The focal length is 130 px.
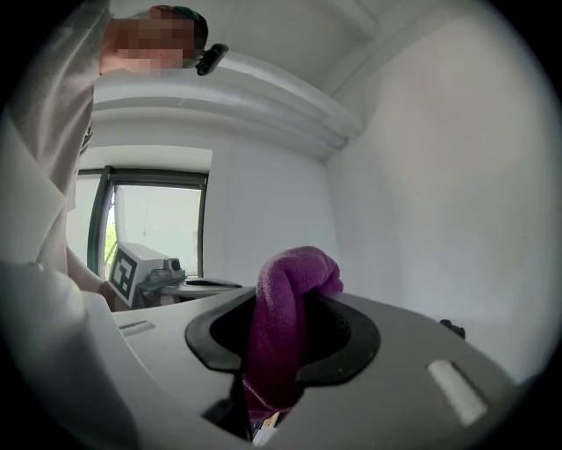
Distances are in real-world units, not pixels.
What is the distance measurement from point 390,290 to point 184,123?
5.756ft

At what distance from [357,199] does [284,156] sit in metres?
0.670

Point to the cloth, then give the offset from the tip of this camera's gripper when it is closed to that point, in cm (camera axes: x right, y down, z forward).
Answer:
(283,330), offset (0.7, 1.2, -3.9)

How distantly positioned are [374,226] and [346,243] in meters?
0.282

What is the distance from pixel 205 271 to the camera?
60.6cm

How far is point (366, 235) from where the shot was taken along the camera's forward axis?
874 mm

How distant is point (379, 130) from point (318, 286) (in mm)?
1165

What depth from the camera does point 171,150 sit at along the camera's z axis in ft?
2.043

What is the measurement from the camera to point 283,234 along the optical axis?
0.873 metres

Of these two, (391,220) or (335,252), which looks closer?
(391,220)

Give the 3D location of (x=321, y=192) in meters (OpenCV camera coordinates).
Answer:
(0.346, -0.255, 1.132)

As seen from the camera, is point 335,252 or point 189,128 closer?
point 189,128

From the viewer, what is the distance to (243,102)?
604 millimetres

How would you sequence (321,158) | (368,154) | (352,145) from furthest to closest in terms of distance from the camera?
(321,158) > (352,145) > (368,154)

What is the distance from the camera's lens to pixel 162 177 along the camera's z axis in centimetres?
74.6

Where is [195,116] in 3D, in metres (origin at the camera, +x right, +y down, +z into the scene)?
(-0.554, -0.669, 0.620)

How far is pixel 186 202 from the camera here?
0.928m

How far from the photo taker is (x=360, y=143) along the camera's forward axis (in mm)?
877
